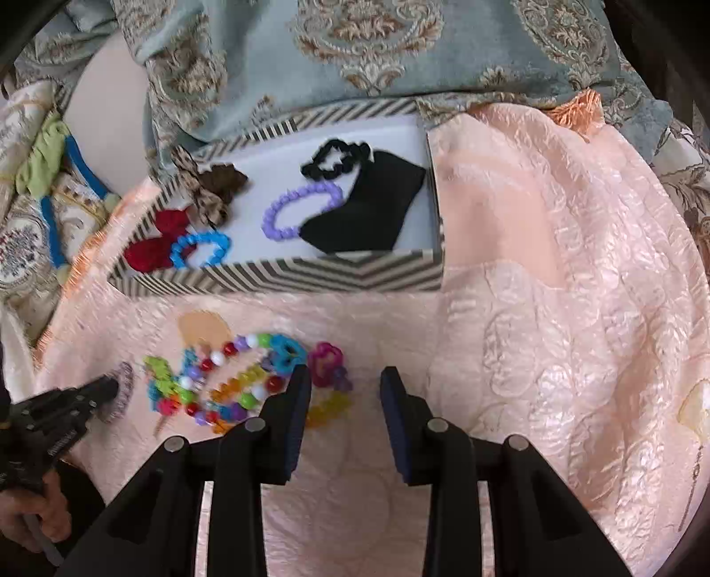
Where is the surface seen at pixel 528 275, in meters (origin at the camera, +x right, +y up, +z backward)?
(0.106, 0.016, -0.128)

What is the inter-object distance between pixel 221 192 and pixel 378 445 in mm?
267

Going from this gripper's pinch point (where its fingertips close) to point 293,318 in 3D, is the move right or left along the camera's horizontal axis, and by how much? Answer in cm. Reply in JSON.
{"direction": "left", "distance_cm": 3.2}

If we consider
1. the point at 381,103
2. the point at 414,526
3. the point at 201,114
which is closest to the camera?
the point at 414,526

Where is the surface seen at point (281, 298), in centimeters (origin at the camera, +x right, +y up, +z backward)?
(-4.0, 0.3, -17.5)

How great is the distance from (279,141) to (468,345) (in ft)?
1.042

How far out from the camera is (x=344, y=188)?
21.8 centimetres

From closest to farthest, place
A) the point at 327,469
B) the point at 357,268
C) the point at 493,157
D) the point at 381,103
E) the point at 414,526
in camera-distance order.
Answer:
the point at 414,526 → the point at 327,469 → the point at 357,268 → the point at 493,157 → the point at 381,103

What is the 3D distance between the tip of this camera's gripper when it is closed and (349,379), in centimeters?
0.4

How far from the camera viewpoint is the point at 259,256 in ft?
0.669

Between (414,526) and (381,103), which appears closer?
(414,526)

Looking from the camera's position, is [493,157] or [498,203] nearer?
[498,203]

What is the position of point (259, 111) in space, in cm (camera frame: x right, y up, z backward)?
(-12.8, 29.3, -32.5)

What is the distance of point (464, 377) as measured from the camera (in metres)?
0.116

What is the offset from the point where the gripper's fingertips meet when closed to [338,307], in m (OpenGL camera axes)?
(-0.004, 0.034, -0.030)

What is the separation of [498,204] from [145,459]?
310mm

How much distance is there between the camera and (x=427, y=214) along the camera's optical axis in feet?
0.575

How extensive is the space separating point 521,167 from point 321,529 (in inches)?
11.67

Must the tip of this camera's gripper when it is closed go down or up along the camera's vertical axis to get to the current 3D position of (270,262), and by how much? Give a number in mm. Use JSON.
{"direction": "up", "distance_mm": 59}

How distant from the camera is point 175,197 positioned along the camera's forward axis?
0.308 meters

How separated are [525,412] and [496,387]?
1.9cm

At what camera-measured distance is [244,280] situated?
16.8 cm

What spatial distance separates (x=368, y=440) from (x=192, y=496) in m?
0.081

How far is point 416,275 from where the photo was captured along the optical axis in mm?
137

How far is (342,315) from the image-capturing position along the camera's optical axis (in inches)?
6.12

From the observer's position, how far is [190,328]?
18.8cm

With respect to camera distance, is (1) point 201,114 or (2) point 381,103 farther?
(1) point 201,114
